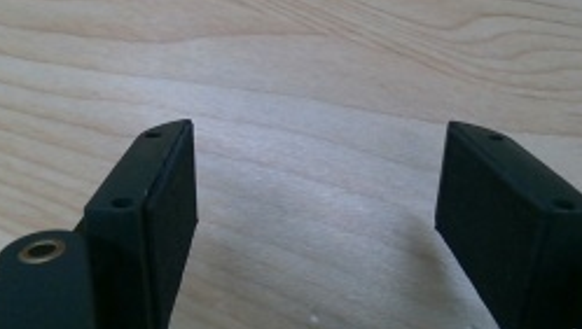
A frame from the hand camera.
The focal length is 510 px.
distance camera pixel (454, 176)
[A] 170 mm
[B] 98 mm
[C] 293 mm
[B]
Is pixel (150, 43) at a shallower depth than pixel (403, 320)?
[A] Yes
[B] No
[B]
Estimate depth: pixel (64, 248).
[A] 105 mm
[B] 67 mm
[B]
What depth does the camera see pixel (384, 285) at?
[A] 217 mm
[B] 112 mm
[B]
